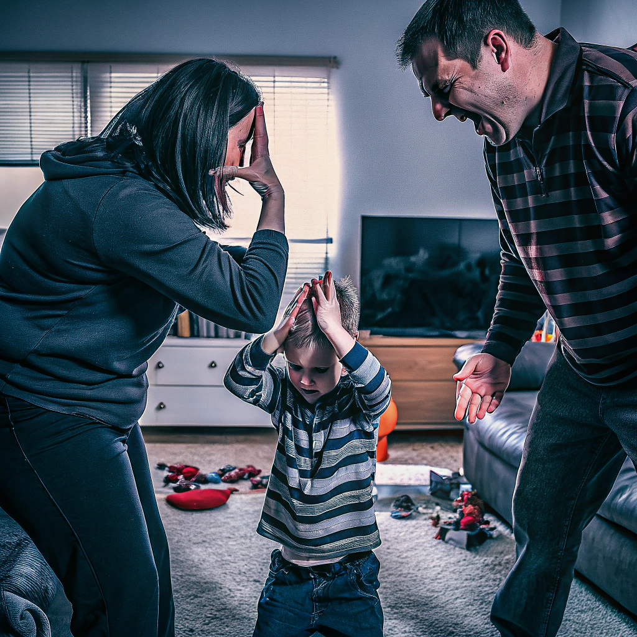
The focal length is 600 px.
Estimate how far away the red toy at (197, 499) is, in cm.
245.9
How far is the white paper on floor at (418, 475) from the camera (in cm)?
288.3
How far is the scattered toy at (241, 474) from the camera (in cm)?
284.6
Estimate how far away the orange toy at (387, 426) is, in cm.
307.4
